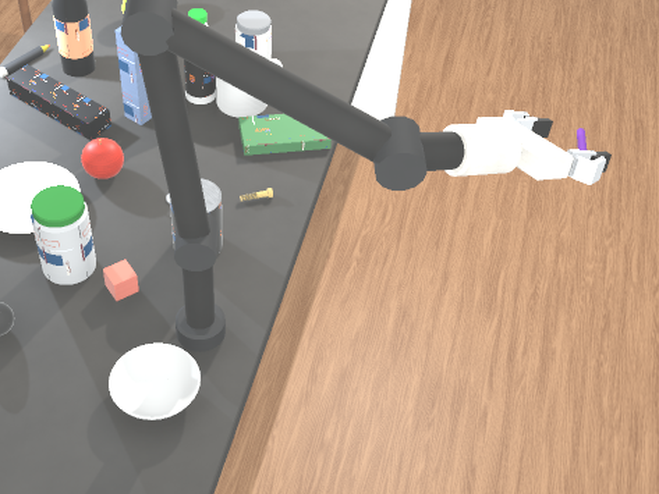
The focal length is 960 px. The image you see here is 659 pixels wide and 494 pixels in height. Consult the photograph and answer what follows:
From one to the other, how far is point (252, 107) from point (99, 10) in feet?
1.42

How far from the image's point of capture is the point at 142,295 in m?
1.37

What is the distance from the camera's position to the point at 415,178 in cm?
95.9

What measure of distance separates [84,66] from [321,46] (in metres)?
0.44

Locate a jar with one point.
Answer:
(255, 32)

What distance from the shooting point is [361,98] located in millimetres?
2681

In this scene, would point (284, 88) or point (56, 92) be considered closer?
point (284, 88)

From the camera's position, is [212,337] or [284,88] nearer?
[284,88]

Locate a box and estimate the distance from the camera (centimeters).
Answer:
(59, 102), 158.8 centimeters

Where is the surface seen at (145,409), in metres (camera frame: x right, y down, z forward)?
(-0.238, 0.211, 1.241)

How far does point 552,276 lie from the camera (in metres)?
2.46

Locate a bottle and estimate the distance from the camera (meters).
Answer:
(71, 18), 1.606 meters

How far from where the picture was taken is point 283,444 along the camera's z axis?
2.08 meters

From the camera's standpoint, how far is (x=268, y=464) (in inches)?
80.65

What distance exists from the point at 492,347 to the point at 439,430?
0.901 ft

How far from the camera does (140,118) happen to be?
1.61 metres

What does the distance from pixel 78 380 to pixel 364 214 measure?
138.9 centimetres

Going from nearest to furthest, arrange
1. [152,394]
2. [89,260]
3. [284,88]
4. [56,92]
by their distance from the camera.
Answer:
[284,88] → [152,394] → [89,260] → [56,92]

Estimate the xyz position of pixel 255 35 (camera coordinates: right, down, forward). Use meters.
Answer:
(-0.130, -0.373, 1.675)

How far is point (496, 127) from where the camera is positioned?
1018 mm
